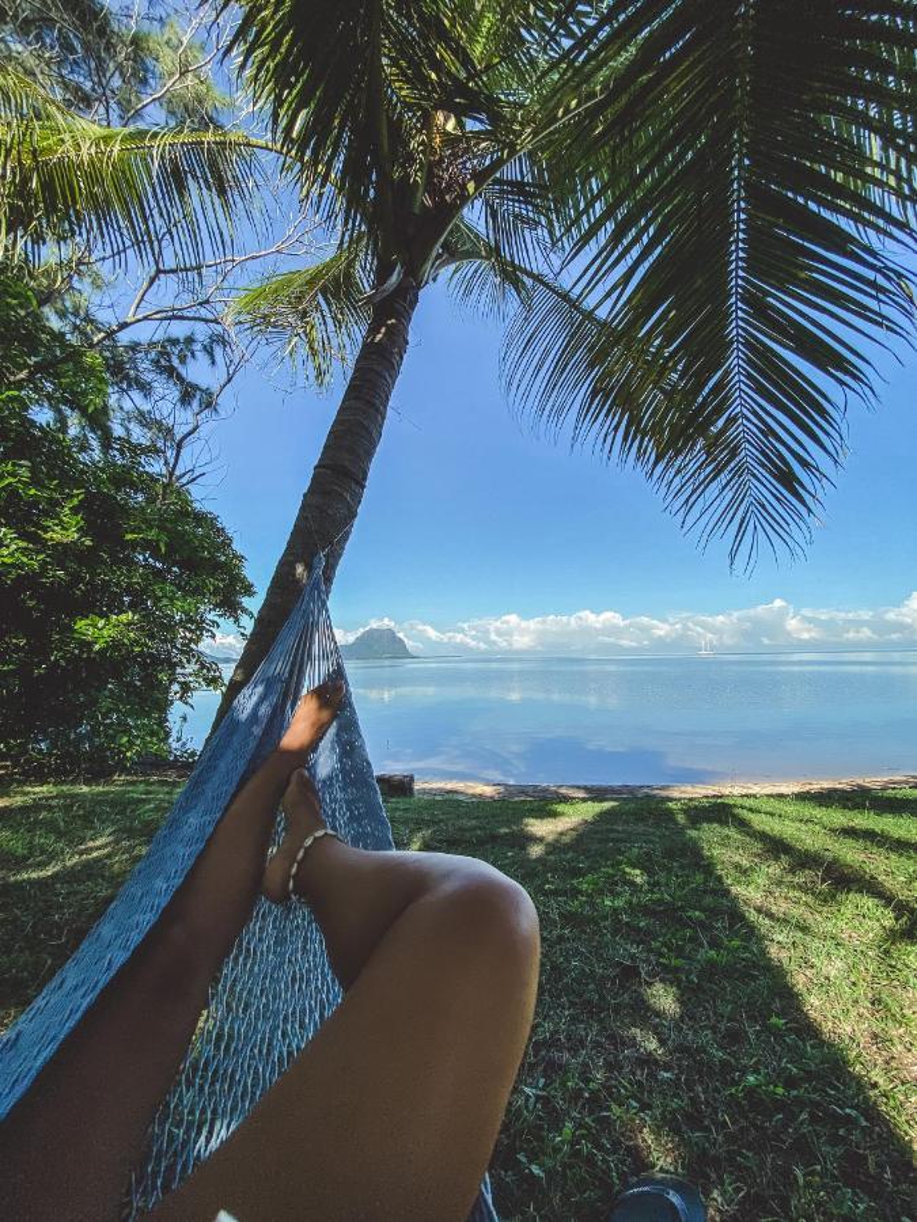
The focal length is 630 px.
- The palm frond located at 311,311: how wide?
A) 58cm
B) 87cm
- B) 87cm
- Measure how far the palm tree trunk located at 332,478 and the palm frond located at 311,311 are from each other.
A) 200cm
B) 282cm
C) 142cm
- B) 282cm
